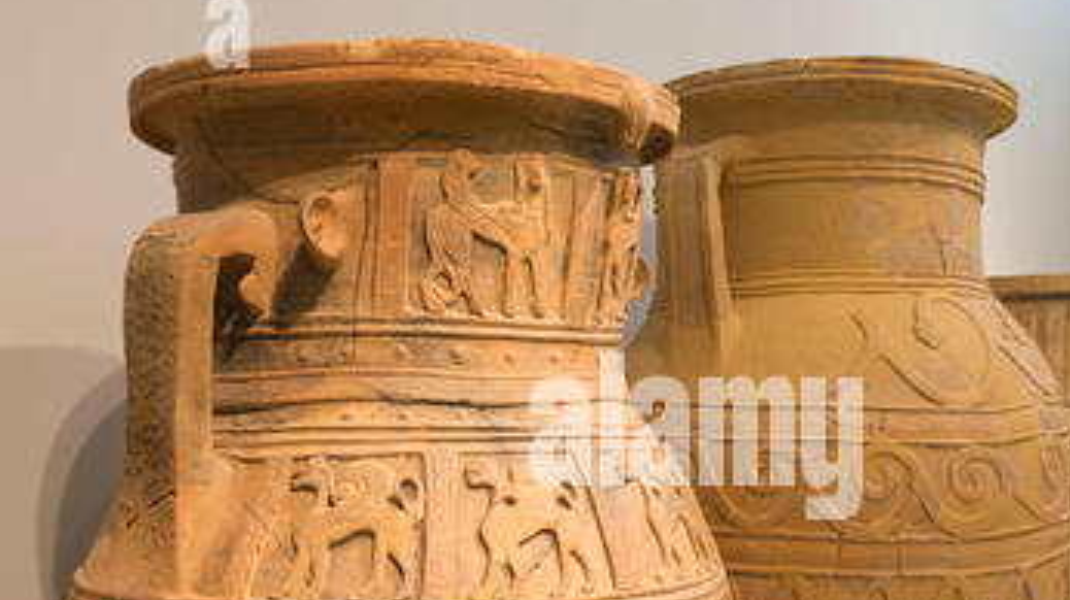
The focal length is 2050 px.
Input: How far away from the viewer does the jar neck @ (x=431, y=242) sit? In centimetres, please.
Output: 236.6 cm
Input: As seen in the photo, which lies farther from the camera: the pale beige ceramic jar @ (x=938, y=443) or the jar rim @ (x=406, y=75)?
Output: the pale beige ceramic jar
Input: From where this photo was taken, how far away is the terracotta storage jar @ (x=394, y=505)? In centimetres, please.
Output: 229.3 cm
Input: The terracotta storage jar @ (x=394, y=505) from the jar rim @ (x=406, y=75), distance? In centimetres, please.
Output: 48.0 cm
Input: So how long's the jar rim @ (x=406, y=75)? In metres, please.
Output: 0.612 m
